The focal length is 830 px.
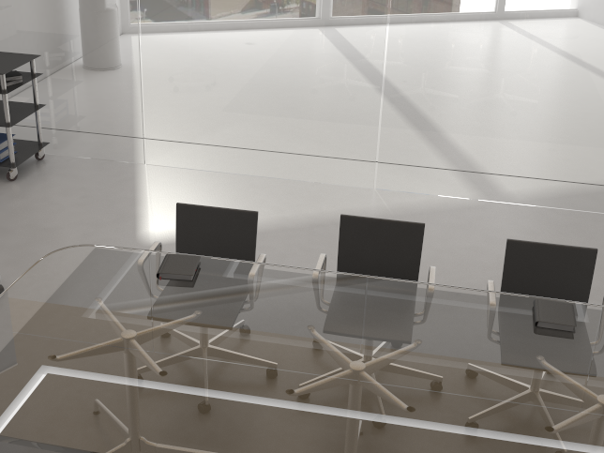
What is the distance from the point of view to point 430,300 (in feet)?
11.7

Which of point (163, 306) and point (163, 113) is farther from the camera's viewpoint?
point (163, 113)

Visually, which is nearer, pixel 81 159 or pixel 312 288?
pixel 312 288

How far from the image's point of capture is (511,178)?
20.5 ft

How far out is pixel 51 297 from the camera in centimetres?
348

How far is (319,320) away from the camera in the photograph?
340 centimetres

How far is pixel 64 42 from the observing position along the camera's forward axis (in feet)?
21.2

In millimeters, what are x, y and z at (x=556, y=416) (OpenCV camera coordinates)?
(885, 662, 2892)

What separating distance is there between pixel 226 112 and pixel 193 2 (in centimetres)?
86

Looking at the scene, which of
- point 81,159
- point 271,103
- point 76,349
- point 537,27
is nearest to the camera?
point 76,349

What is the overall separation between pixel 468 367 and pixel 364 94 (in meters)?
3.41

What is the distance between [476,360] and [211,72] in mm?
3833

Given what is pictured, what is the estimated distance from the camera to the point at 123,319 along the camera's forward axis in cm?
335

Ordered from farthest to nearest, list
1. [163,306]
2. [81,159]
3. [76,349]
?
[81,159] > [163,306] > [76,349]

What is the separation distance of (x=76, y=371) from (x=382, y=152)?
149 inches

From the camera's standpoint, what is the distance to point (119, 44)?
6384 millimetres

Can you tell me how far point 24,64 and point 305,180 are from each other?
7.90ft

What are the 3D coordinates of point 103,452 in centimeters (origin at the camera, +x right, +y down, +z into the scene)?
(-63, 72, 265)

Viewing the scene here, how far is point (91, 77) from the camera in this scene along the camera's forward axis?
6544 millimetres

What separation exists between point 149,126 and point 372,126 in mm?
1785

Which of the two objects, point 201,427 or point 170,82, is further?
point 170,82

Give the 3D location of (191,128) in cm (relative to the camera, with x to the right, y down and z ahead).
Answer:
(-87, -77, 657)

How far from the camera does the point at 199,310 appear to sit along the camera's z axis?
11.3 feet
